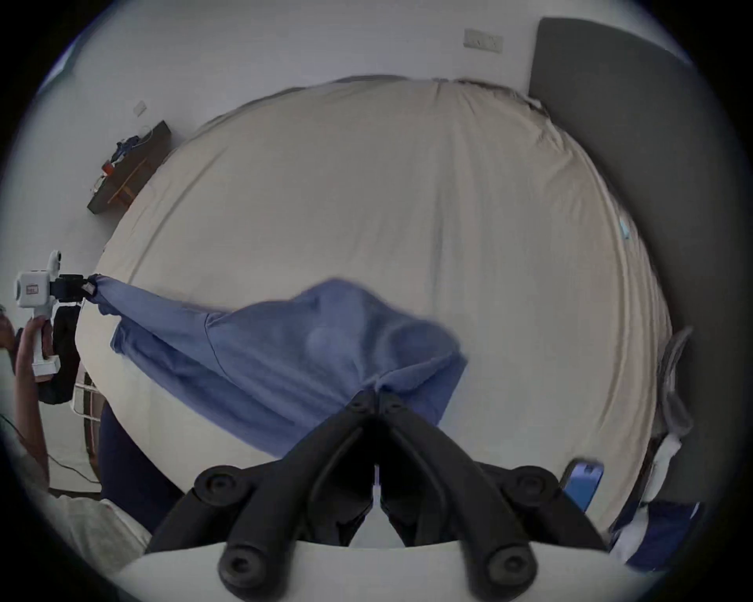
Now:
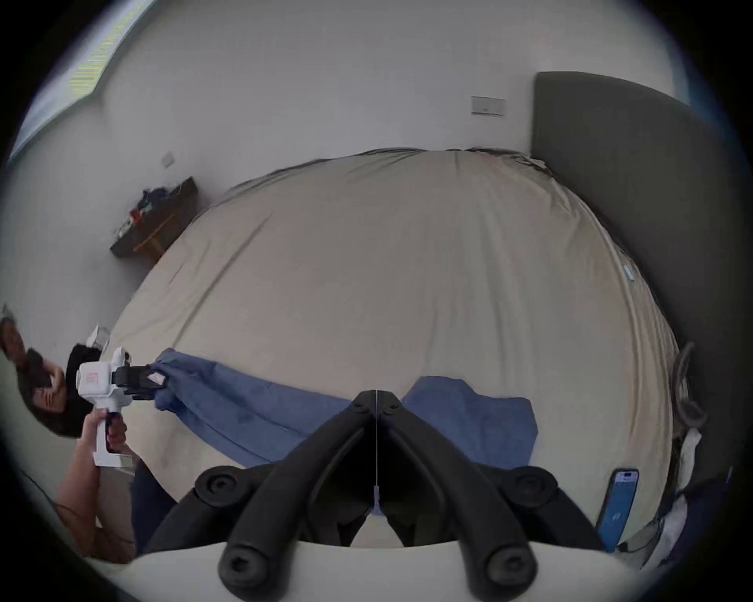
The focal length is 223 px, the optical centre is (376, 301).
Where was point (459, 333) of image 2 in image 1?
[386, 251]
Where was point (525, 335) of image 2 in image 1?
[473, 261]
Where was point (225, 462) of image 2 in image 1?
[155, 389]
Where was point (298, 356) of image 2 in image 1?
[219, 277]
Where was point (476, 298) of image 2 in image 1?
[417, 213]
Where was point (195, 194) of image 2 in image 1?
[167, 137]
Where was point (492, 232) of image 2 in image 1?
[457, 151]
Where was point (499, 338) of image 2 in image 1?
[437, 260]
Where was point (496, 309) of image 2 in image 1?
[440, 227]
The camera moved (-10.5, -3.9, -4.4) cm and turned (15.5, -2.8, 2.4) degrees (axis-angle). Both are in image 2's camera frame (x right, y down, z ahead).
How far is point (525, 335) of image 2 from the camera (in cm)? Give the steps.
In image 1: (473, 261)
Lens distortion: too large to triangulate
Depth by eye: about 30.9 cm
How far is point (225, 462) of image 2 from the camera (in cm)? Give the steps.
In image 1: (155, 389)
Lens distortion: too large to triangulate
Depth by eye: about 23.6 cm
